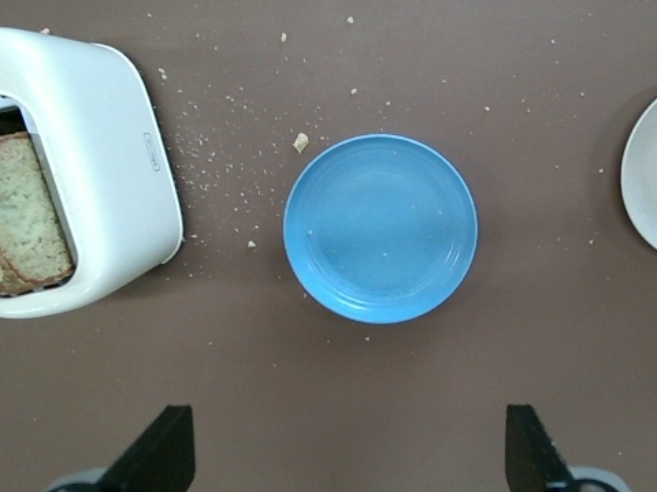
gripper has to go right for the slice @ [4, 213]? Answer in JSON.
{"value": false}
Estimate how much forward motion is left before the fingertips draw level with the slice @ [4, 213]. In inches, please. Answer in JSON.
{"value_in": 9}
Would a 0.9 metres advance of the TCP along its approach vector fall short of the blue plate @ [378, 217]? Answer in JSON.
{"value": false}
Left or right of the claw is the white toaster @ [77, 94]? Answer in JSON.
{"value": "left"}
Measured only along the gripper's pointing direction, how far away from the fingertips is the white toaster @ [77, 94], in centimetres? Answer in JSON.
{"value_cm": 26}
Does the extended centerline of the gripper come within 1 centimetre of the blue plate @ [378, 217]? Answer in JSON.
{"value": false}
